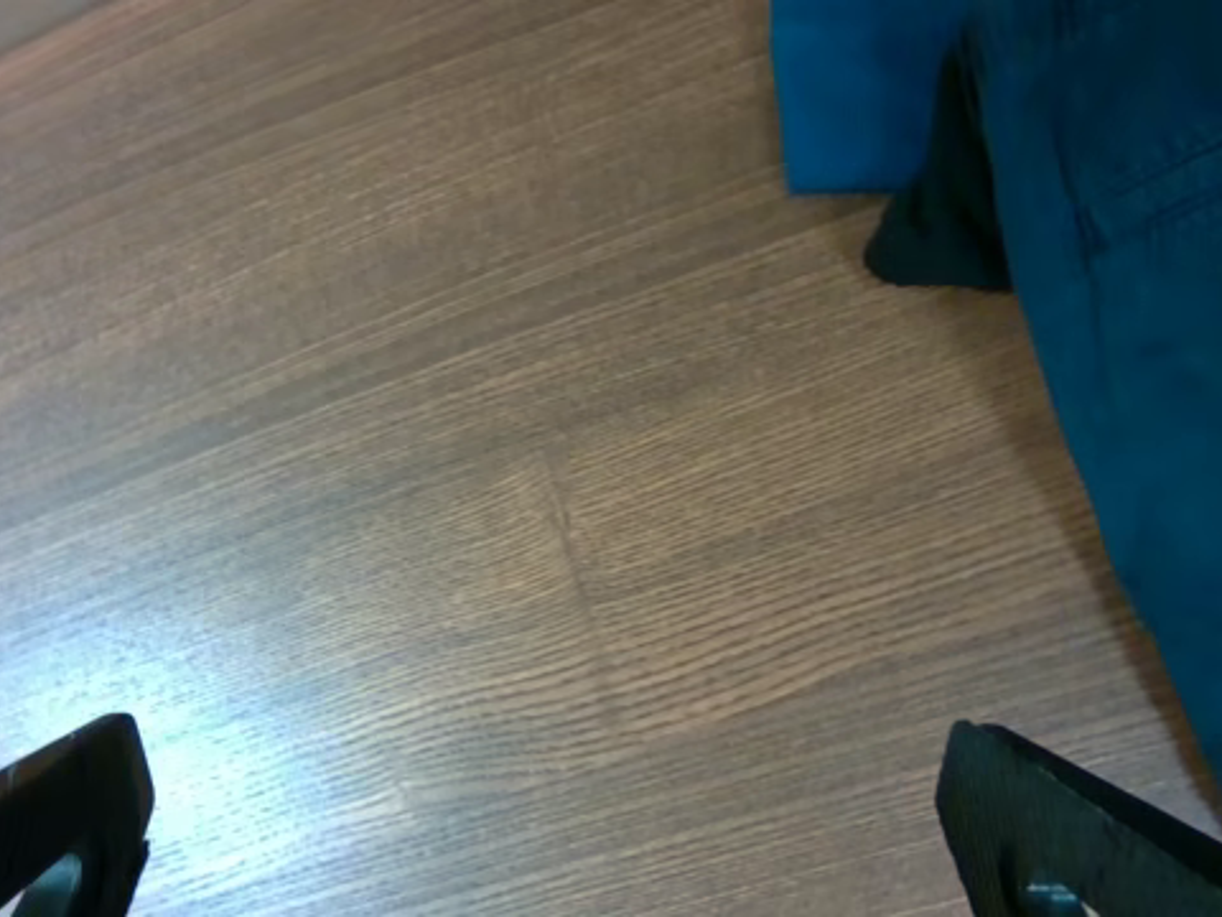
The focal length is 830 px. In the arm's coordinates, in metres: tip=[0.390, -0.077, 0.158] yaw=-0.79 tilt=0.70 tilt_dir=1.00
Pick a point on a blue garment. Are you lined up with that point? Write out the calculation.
Blue garment: at (856, 49)
Where the gripper would land if lowered straight down: (663, 705)
Error right in the picture: about 0.073 m
Error up in the picture: about 0.216 m
Picture right, in the arm's axes = (cos(yaw), sin(yaw)) = (cos(-0.79), sin(-0.79)) = (0.704, -0.710)
Picture up, in the arm's axes = (-sin(yaw), cos(yaw)) = (0.710, 0.704)
Move = error right * picture right + error up * picture up = 0.073 * (0.704, -0.710) + 0.216 * (0.710, 0.704) = (0.205, 0.100) m
Goal = tip + move = (0.390, -0.077) + (0.205, 0.100) = (0.595, 0.023) m
Distance to move = sqrt(0.205^2 + 0.100^2) = 0.228 m
Lined up (within 0.02 m)? 0.228 >= 0.02, so no
